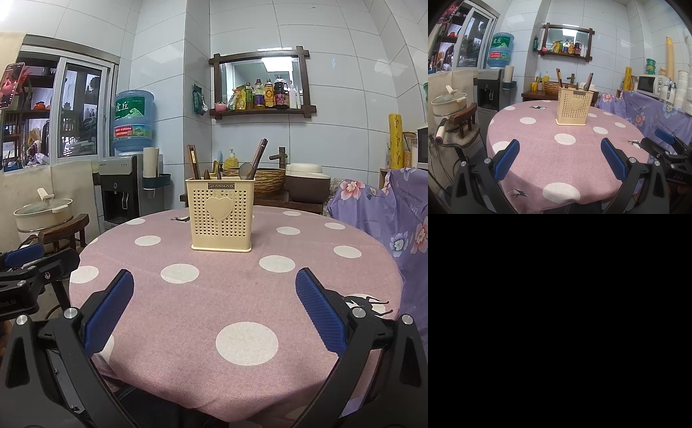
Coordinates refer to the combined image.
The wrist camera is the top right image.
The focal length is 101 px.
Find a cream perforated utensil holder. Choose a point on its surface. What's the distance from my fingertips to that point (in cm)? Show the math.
Where the fingertips would meet: at (560, 136), depth ≈ 13.1 cm
Cream perforated utensil holder: at (574, 107), depth ≈ 40.6 cm
Forward = object depth - fingertip depth = 40.6 - 13.1 = 27.5 cm
Right of the fingertips ≈ 5.6 cm
Down from the fingertips ≈ -4.8 cm
Total distance = sqrt(forward^2 + right^2 + down^2) = sqrt(27.5^2 + 5.6^2 + (-4.8)^2) = 28.5 cm
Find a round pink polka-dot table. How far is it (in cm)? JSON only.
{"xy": [543, 148], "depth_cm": 26.5}
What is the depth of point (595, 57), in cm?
128.5
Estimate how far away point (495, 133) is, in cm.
28.0
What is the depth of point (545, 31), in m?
1.168
